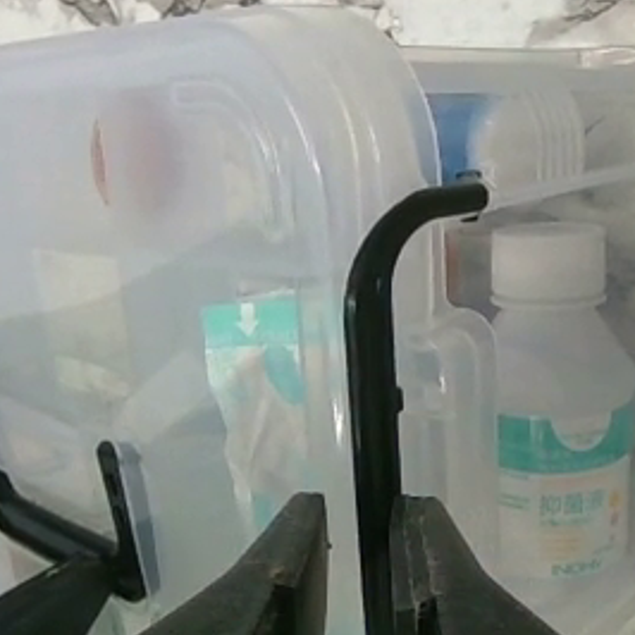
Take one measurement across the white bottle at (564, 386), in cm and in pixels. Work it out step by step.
True size ≈ 9.1 cm
Endpoints: (562, 222), (568, 575)
Size in pixels = √((568 - 562)² + (575 - 222)²) = 353 px
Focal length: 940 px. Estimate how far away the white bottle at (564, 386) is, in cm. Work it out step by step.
Distance from the camera = focal length × true size / size in pixels = 940 × 9.1 / 353 = 24.2 cm
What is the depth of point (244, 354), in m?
0.173
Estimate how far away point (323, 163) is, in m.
0.139
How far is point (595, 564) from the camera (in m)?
0.248
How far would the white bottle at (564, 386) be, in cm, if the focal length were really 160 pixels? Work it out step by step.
Distance from the camera = focal length × true size / size in pixels = 160 × 9.1 / 353 = 4.1 cm
